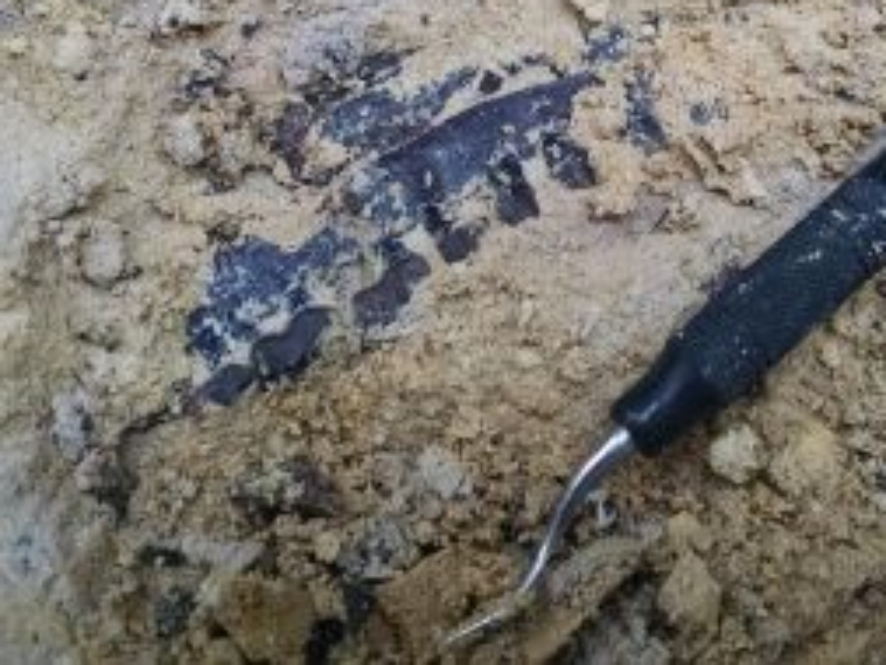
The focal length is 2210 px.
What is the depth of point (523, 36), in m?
0.280
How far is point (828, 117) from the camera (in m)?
0.274
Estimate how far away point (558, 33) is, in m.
0.281
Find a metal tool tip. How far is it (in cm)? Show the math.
Position in the image: (548, 540)
Endpoints: (450, 649), (625, 432)
Size in the image = √((625 - 450)² + (649 - 432)²) = 279 px
Actual size ≈ 3.1 cm
Distance from the camera = focal length · actual size / size in the image = 2210 · 3.1 / 279 = 24.6 cm
